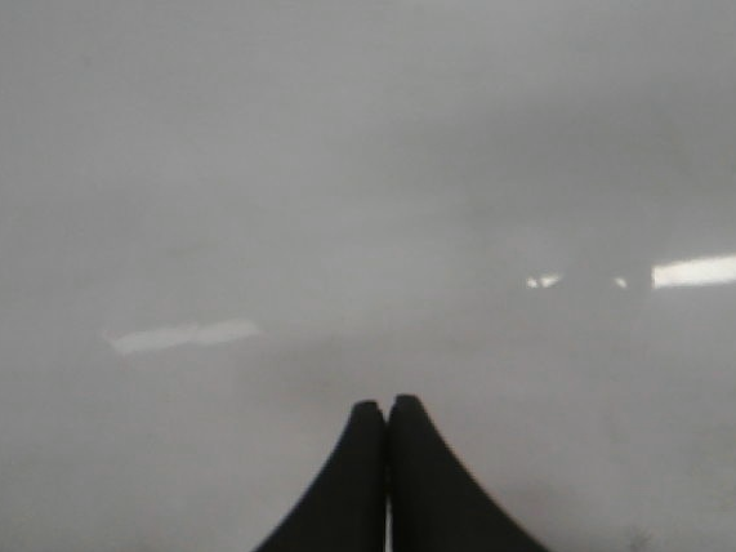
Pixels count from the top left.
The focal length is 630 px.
What's the range from the camera to the surface at (8, 394)?
From the viewpoint of this photo, the surface at (8, 394) is 26.9 cm away.
What depth does the camera see the surface at (349, 154) at?
The photo places the surface at (349, 154) at a depth of 20.4 cm.
Which of the surface at (490, 542) and the surface at (31, 483) is at the front, depth-wise?
Comparing the surface at (490, 542) and the surface at (31, 483), the smaller distance from the camera belongs to the surface at (490, 542).
Please compare the surface at (124, 534) and the surface at (687, 503) and say which is nearer to the camera.
Out of the surface at (124, 534) and the surface at (687, 503), closest to the camera is the surface at (687, 503).
How much distance separates the camera from the surface at (38, 378)?
The depth of the surface at (38, 378) is 26.2 cm.
